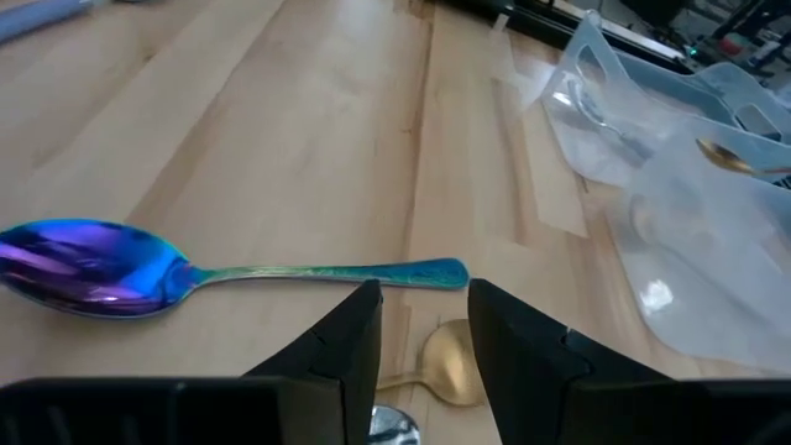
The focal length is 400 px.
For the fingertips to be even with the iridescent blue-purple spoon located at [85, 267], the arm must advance 3.6 cm.
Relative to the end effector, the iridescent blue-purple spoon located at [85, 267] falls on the left.
